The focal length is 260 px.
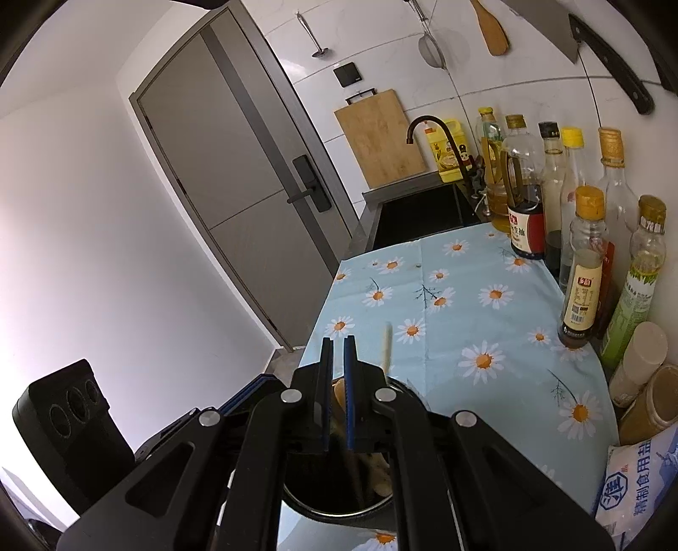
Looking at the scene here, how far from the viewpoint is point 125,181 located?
1007mm

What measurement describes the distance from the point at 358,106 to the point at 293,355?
65.08 inches

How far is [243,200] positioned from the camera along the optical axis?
4.116 ft

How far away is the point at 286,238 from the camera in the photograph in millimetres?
1339

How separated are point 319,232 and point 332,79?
731 mm

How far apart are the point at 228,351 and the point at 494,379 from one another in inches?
61.78

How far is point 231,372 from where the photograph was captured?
1.502 meters

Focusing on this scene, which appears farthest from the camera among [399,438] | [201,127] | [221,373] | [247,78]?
[221,373]

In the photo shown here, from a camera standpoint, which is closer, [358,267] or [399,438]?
[399,438]

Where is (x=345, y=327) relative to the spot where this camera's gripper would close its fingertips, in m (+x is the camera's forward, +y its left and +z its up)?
(0.355, -0.016, -0.050)

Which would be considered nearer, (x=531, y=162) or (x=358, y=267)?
(x=531, y=162)

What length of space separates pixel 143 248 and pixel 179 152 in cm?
56.6

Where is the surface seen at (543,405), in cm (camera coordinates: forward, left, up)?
(19.8, -23.6, -14.1)

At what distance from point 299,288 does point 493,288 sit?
124.6 cm

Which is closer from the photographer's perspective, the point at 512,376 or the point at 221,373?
the point at 512,376

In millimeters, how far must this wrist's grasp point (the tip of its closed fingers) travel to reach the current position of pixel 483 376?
251

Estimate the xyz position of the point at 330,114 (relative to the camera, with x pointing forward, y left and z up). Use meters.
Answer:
(0.900, 0.024, 0.676)

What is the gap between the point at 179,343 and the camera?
47.86 inches

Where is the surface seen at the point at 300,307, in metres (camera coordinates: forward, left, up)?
(1.624, 0.223, -0.169)

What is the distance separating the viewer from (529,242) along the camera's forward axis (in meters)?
0.368

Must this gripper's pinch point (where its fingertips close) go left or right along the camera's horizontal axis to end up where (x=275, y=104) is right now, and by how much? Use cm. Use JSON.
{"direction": "left", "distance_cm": 26.4}

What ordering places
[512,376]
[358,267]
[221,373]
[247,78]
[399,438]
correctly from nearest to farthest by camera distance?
[399,438]
[512,376]
[358,267]
[247,78]
[221,373]

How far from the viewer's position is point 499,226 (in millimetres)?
501

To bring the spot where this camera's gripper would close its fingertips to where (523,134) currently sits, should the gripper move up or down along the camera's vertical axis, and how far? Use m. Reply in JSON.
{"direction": "up", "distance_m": 0.274}

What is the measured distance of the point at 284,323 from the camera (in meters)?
1.749

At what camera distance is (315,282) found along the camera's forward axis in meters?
1.475

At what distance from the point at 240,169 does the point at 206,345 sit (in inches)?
39.77
